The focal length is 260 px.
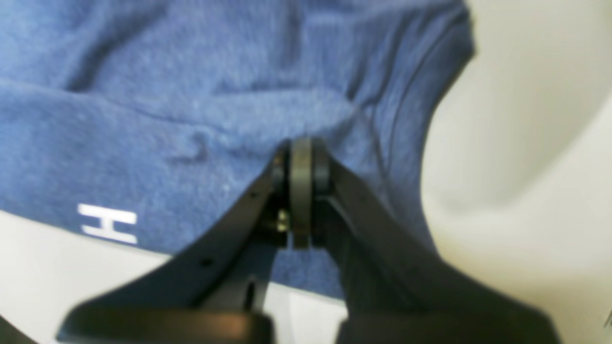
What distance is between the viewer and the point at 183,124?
0.519ft

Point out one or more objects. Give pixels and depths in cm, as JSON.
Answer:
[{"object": "counter", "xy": [502, 143], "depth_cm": 16.3}]

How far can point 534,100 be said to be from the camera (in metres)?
0.16

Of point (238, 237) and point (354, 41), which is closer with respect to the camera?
point (238, 237)

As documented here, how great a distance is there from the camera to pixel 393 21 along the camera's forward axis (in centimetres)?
16.1

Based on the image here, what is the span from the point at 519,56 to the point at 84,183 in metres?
0.28

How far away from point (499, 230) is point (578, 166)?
6.2 centimetres

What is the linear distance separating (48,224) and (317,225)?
19.5cm

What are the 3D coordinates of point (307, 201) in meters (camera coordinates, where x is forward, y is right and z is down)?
(0.090, 0.000, 0.010)

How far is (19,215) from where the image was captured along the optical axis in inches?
6.76

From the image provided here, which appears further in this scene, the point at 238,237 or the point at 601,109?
the point at 601,109

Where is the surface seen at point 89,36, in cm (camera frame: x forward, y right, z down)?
(16.3, -13.7, -8.6)

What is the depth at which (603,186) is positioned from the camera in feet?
0.52

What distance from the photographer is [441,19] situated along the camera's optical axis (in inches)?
6.45

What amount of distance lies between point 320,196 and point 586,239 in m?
0.18

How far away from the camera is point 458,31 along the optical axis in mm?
166

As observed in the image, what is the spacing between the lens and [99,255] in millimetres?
175
